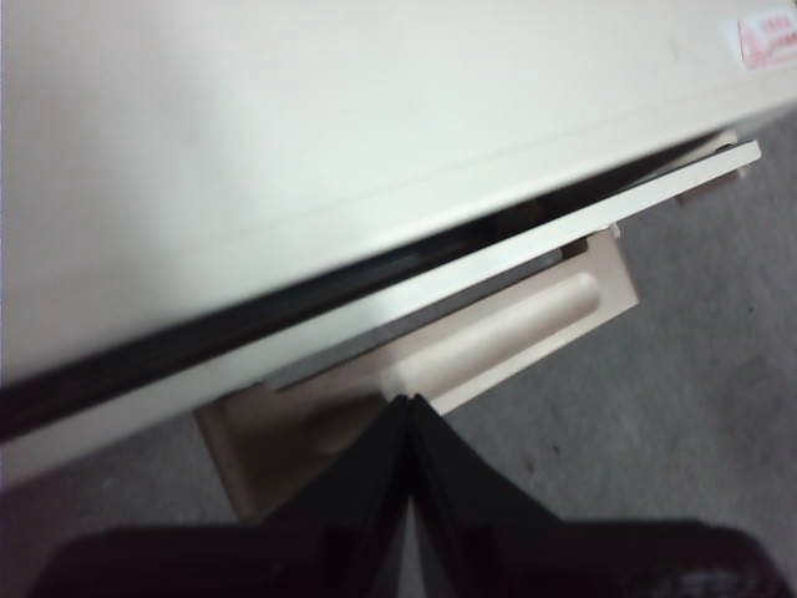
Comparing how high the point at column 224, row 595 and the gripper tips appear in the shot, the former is lower.
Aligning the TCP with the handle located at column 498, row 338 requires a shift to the right.
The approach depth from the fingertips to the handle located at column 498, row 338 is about 1.7 cm.
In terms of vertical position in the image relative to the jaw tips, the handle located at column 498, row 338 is further up.
